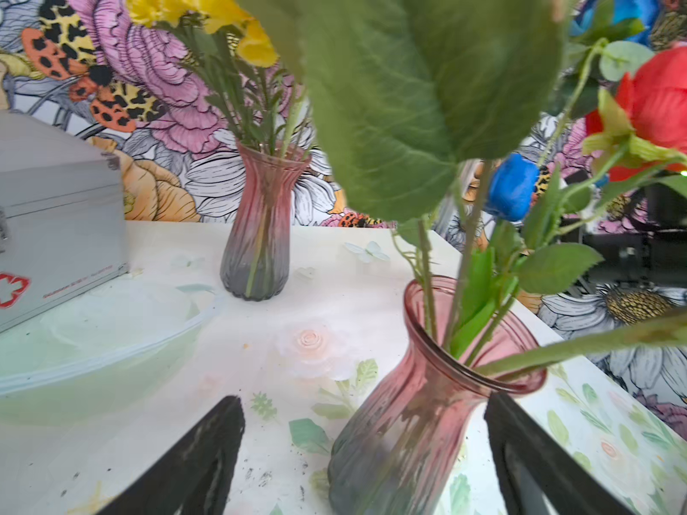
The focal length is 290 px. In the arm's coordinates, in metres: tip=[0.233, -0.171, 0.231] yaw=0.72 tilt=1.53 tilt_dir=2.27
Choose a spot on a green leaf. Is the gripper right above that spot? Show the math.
Green leaf: at (558, 263)
Going straight down, the gripper lands: below the image
Gap right in the image ~ 0.115 m
Gap up in the image ~ 0.093 m
Image right, in the arm's axes = (cos(yaw), sin(yaw)) = (cos(0.72), sin(0.72)) = (0.752, 0.659)
Image up, in the arm's axes = (-sin(yaw), cos(yaw)) = (-0.659, 0.752)
Move = gap right * image right + gap up * image up = 0.115 * (0.752, 0.659) + 0.093 * (-0.659, 0.752) = (0.025, 0.146) m
Target = tip + move = (0.233, -0.171) + (0.025, 0.146) = (0.258, -0.025) m
Length of the move = sqrt(0.025**2 + 0.146**2) = 0.148 m
Lined up (within 0.02 m)? 0.148 >= 0.02, so no
